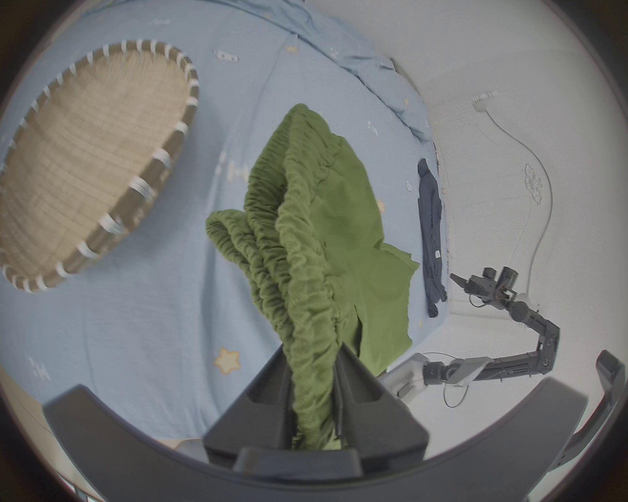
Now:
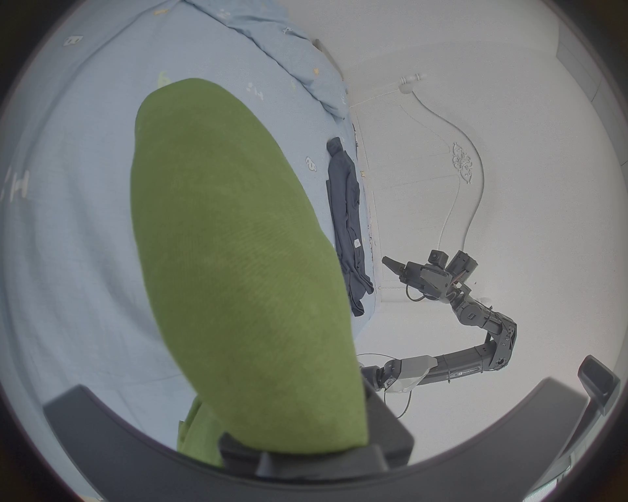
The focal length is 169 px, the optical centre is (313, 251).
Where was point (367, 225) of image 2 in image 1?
[446, 239]
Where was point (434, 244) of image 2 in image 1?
[505, 261]
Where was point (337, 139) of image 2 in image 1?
[423, 161]
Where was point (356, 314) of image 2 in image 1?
[431, 315]
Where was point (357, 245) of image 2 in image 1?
[437, 256]
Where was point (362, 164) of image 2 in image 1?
[443, 181]
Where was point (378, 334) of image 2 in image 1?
[442, 344]
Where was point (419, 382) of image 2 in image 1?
[474, 378]
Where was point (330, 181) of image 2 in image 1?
[421, 199]
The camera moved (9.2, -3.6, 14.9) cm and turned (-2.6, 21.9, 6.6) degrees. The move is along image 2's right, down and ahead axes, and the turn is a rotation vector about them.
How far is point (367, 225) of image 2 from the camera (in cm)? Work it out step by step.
Same point in image 1: (446, 239)
Lens distortion: too large to triangulate
Estimated depth ≈ 86.0 cm
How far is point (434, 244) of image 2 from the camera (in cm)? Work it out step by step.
Same point in image 1: (505, 261)
Lens distortion: too large to triangulate
Estimated depth ≈ 72.0 cm
